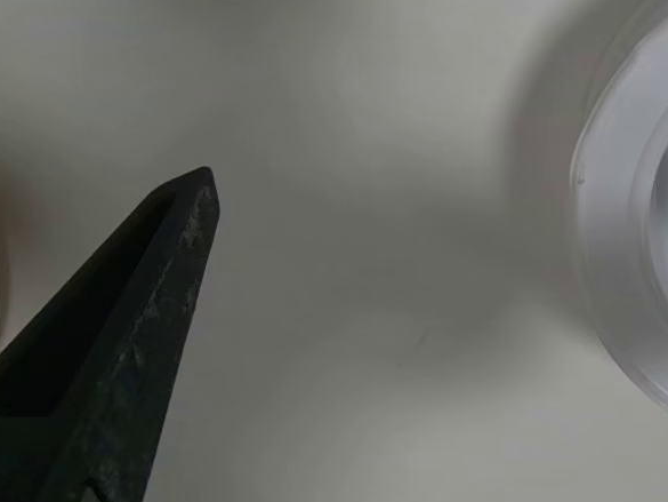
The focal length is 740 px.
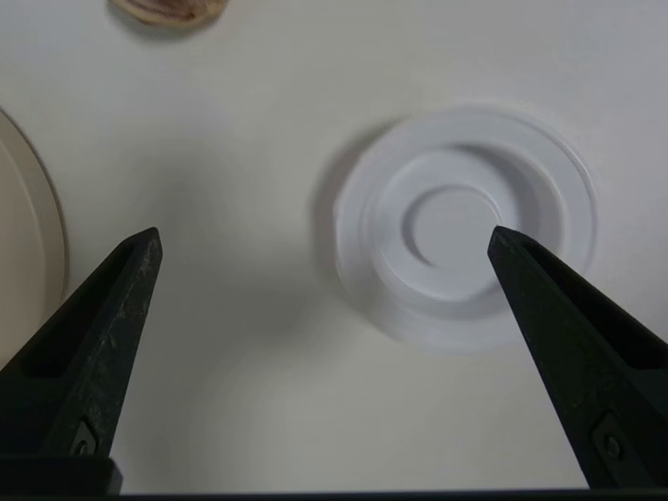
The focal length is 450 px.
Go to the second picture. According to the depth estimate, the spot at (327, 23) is 0.212 m from the camera.
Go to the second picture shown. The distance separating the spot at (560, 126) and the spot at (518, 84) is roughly 0.026 m.
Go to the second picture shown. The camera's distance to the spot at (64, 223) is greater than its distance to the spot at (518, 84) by 0.061 m.
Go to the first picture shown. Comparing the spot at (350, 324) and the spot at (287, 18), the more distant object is the spot at (350, 324).
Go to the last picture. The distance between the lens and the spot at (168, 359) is 0.282 m.
